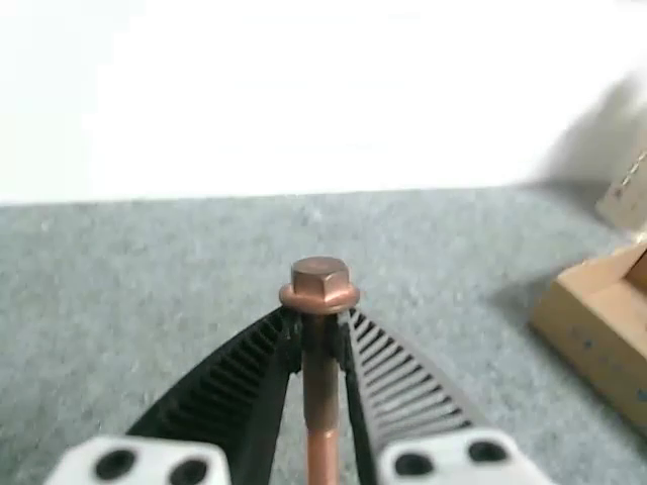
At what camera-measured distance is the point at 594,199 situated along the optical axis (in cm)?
52.5

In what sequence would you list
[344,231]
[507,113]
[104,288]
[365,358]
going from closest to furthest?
[365,358], [104,288], [344,231], [507,113]

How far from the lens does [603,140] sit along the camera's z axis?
552 millimetres

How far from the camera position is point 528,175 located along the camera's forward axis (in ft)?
1.808

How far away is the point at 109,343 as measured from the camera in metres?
0.296

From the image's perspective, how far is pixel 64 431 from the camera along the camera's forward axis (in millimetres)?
248

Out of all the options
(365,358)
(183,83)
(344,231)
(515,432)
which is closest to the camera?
(365,358)

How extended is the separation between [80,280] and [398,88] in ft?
1.023

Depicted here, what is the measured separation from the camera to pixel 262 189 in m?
0.446

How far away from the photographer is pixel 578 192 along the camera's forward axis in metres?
0.576

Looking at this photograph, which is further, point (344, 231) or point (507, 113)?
point (507, 113)

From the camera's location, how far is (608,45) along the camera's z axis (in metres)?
0.462

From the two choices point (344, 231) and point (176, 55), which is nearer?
point (176, 55)

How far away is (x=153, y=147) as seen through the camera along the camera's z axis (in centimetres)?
38.7

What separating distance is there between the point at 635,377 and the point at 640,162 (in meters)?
0.269

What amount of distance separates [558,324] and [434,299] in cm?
9.3

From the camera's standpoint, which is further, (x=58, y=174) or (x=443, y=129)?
(x=443, y=129)

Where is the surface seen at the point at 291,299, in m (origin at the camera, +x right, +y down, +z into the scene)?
(-0.008, 0.014, 0.111)

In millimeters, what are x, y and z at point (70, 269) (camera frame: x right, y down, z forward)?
(-187, 20, 337)

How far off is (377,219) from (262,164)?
0.412ft

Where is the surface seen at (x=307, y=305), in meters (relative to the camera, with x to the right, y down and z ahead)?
(-0.004, 0.015, 0.108)

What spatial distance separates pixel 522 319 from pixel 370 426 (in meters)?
0.344

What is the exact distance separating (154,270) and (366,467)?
309 millimetres
